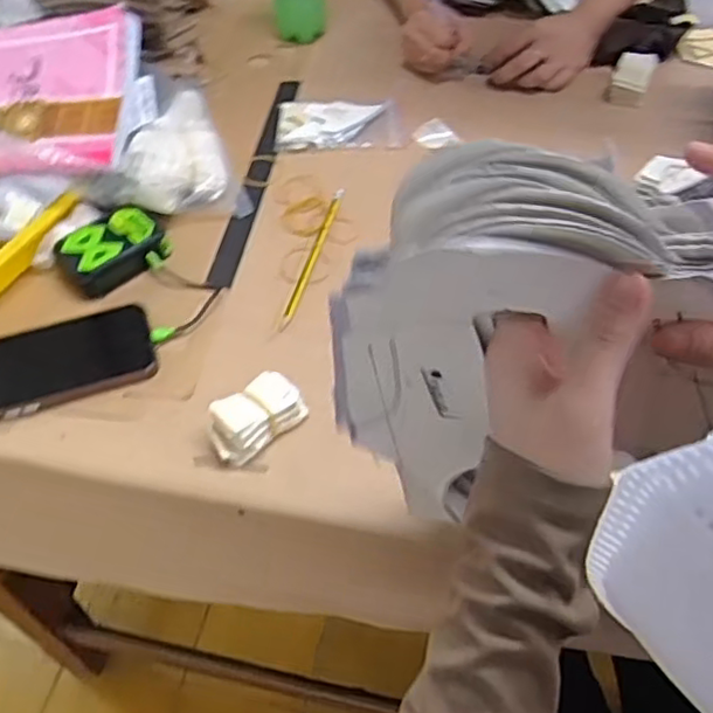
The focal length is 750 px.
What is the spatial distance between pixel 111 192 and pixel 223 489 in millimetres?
307

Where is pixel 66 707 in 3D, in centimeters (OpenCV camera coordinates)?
(-43.8, 53.0, 113.4)

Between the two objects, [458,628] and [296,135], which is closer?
[458,628]

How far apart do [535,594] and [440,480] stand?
12.5 centimetres

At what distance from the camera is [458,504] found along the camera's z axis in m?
0.44

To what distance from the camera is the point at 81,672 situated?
114.3 cm

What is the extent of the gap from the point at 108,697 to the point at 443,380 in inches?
39.92

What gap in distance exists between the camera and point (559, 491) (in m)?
0.28

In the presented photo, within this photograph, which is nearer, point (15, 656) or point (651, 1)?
point (651, 1)

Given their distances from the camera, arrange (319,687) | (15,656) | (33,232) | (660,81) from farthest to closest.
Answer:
(15,656), (319,687), (660,81), (33,232)

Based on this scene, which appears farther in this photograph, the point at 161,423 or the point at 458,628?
the point at 161,423

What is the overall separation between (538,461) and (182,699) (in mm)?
1021

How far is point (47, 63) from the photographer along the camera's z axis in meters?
0.71

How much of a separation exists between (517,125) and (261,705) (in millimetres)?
883

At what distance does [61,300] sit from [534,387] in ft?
1.57

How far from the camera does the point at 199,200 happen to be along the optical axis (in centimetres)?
70.4

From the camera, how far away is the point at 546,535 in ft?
0.95

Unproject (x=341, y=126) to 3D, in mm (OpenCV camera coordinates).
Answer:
(-15, -234, 767)

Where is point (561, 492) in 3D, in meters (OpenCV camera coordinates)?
(0.077, 0.051, 0.284)

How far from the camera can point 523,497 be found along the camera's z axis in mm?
291

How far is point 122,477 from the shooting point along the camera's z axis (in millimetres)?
550

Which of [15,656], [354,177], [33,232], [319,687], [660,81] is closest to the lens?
[33,232]

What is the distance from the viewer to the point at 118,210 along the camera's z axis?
674mm
